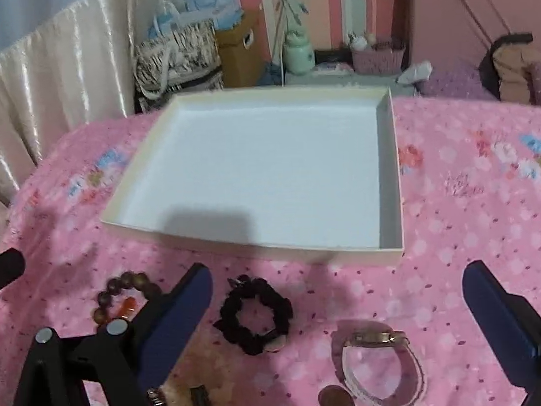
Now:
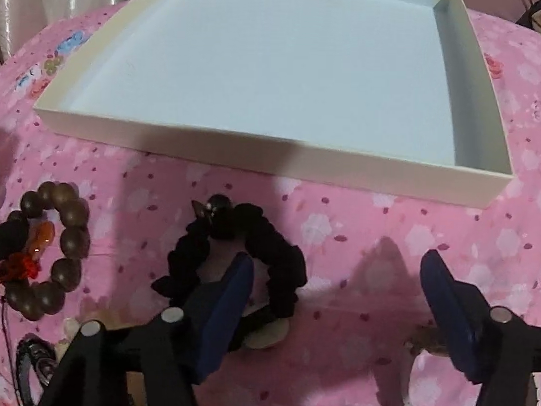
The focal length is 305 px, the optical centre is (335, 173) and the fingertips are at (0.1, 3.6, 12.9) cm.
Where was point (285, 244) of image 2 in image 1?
[281, 298]
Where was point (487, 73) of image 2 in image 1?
[400, 171]
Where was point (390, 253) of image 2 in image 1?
[339, 297]
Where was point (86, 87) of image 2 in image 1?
[132, 201]
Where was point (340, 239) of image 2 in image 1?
[310, 292]
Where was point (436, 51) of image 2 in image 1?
[373, 152]
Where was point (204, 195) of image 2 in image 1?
[234, 275]
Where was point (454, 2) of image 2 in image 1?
[388, 104]
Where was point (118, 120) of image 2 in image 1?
[174, 235]
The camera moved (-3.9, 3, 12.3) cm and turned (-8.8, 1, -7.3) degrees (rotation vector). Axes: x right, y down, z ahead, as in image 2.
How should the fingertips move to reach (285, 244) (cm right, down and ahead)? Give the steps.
In image 1: (281, 298)
Lens distortion: too large to triangulate
Depth by eye ~ 12.8 cm
Right of the camera = (x - centre x) * depth / focal length = (285 - 335) * 12.8 / 305 = -2.1 cm
Down from the camera = (y - centre y) * depth / focal length = (244 - 173) * 12.8 / 305 = 3.0 cm
From the fingertips = (right, down, depth) - fingertips = (-2.1, 3.0, 12.8) - (0.1, 3.6, 12.9) = (-2.2, -0.6, -0.1) cm
Would the fingertips close on that exact spot? maybe
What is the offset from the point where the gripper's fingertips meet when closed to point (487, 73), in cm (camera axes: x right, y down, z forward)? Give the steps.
In image 1: (400, 171)
Lens distortion: too large to triangulate
Depth by eye ~ 17.1 cm
Right of the camera ~ 9.8 cm
Down from the camera ~ -6.4 cm
From the fingertips = (right, down, depth) - fingertips = (9.8, -6.4, 17.1) - (0.1, 3.6, 12.9) = (9.7, -10.0, 4.2) cm
Would the fingertips close on that exact spot? no
